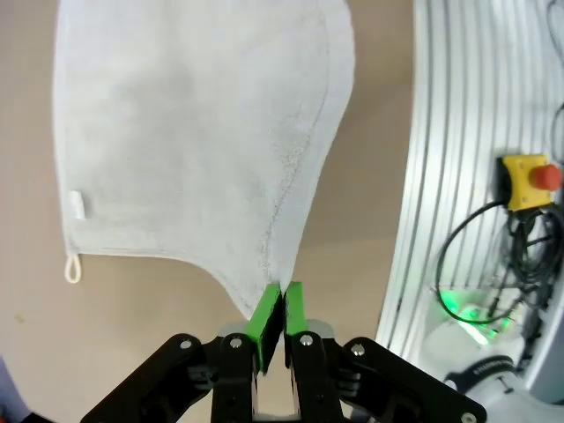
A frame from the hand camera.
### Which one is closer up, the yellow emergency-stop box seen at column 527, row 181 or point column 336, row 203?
point column 336, row 203

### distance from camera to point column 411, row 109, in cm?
27.4 cm

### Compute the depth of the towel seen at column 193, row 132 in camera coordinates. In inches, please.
11.2 in

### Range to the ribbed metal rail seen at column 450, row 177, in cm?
42.6 cm

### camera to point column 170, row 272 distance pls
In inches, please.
12.6 in

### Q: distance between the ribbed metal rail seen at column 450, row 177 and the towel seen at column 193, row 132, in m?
0.363 m

